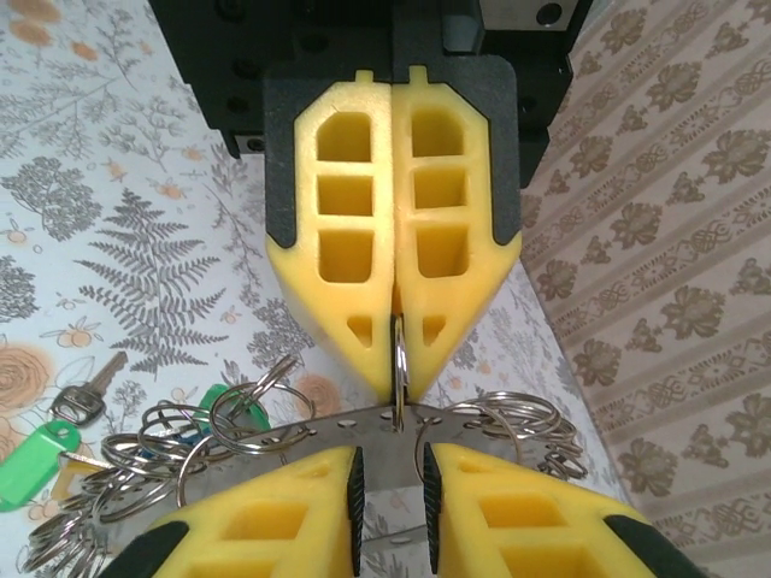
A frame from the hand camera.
Input: Swinging the camera to the left, is the metal key blade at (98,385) lost from view earlier or later than the middle of the current shot?
Output: later
Input: Is the metal key blade in the direction the gripper goes when it moves left in the camera image?
Output: yes
